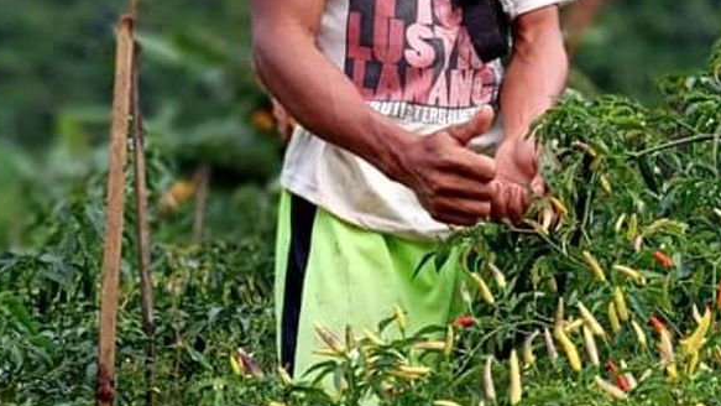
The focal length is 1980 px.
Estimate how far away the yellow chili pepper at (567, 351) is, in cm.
195.6
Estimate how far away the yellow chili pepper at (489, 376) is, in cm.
187.2
